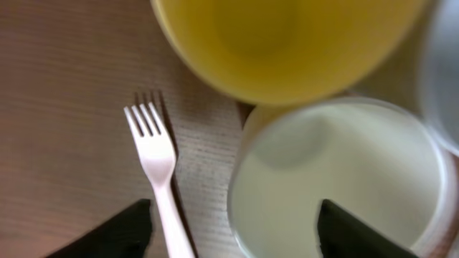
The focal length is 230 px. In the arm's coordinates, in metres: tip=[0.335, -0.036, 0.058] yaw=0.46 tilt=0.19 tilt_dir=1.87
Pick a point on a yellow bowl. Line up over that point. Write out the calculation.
Yellow bowl: at (280, 51)
Spot straight below the gripper: (225, 152)
Gap right in the picture: about 0.033 m
Gap up in the picture: about 0.067 m
Picture right, in the arm's axes = (cos(yaw), sin(yaw)) = (cos(0.46), sin(0.46)) = (0.896, 0.444)
Picture up, in the arm's axes = (-sin(yaw), cos(yaw)) = (-0.444, 0.896)
Move = gap right * picture right + gap up * picture up = 0.033 * (0.896, 0.444) + 0.067 * (-0.444, 0.896) = (0.000, 0.075) m
Goal = tip + move = (0.335, -0.036) + (0.000, 0.075) = (0.335, 0.039) m
Distance to move = sqrt(0.000^2 + 0.075^2) = 0.075 m
Lined up before the move (within 0.02 m)? 0.075 >= 0.02, so no
